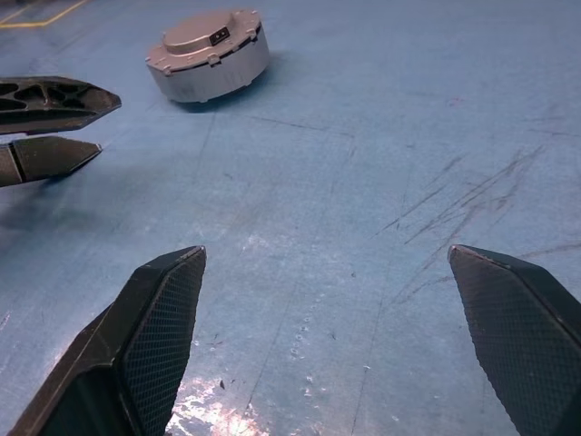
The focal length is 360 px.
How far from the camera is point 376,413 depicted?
0.390ft

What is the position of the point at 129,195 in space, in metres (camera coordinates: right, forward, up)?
(-0.099, 0.225, 0.016)

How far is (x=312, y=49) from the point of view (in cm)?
30.1

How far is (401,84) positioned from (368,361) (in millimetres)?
184

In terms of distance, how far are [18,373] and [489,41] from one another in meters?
0.337

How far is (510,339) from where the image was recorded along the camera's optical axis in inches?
3.00

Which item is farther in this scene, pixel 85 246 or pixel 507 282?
pixel 85 246

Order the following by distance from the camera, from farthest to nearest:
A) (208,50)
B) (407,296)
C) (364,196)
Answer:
(208,50)
(364,196)
(407,296)

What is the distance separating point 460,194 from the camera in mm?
170

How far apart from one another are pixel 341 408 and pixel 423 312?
4.7 cm

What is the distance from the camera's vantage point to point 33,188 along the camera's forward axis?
0.833ft

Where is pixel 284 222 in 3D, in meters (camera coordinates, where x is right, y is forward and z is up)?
(-0.001, 0.182, -0.001)

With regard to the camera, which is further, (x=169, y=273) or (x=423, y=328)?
(x=423, y=328)

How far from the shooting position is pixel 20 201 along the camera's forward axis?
247 millimetres

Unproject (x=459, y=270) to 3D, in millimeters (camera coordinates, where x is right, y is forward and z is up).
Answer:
(48, 98, -14)

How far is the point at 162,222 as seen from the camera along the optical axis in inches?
7.96

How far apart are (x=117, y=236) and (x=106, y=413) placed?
160 millimetres

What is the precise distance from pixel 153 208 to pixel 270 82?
0.457 feet

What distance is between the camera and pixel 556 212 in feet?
0.502

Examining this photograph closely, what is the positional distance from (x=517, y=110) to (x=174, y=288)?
0.207 metres

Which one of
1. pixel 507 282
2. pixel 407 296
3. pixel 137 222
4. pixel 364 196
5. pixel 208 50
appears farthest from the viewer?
pixel 208 50

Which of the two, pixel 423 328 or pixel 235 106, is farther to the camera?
pixel 235 106

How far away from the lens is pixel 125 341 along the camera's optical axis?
0.061 metres
